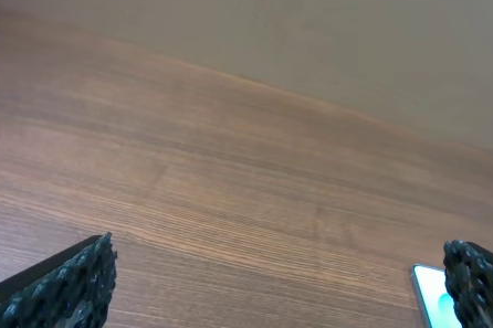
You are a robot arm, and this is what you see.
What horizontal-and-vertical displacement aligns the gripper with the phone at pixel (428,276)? Move 13.5 centimetres to the right and 20.3 centimetres down.
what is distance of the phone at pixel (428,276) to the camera The camera is 34.1 centimetres from the phone at pixel (428,276).
